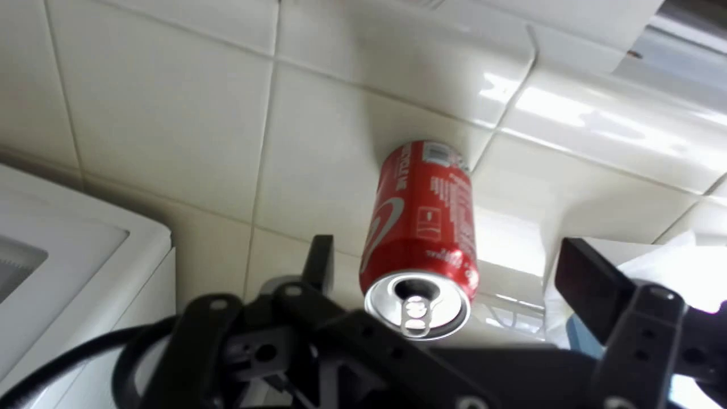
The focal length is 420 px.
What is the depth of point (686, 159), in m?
0.269
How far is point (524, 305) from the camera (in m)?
0.377
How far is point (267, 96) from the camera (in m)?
0.287
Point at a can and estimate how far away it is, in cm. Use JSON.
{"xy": [417, 273], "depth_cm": 20.2}
